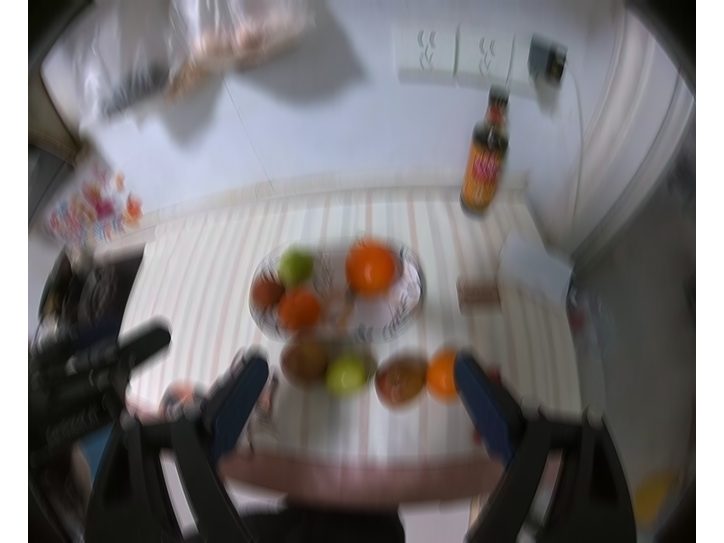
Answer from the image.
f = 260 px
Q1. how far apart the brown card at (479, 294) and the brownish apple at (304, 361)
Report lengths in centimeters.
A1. Estimated: 28.2 cm.

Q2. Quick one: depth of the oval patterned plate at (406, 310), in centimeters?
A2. Maybe 37.0 cm.

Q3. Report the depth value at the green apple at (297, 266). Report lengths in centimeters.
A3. Maybe 38.4 cm.

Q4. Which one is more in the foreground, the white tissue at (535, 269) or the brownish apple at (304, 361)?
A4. Looks like the brownish apple.

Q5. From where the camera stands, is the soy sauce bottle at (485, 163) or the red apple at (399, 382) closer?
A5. The red apple is the nearer one.

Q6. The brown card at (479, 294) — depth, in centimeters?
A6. That's 38.5 cm.

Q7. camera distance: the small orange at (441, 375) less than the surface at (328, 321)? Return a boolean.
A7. True

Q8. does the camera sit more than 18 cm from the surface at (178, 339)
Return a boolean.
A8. True

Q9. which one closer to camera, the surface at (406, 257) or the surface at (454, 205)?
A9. The surface at (406, 257) is closer to the camera.

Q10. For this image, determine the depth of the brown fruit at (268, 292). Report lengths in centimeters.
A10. It's about 36.7 cm away.

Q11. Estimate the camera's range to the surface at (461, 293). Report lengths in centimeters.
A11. I'd estimate 38.9 cm.

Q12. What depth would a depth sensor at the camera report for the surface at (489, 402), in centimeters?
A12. 7.5 cm, roughly.

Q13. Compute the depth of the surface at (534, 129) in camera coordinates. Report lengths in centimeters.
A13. 32.8 cm from the camera.

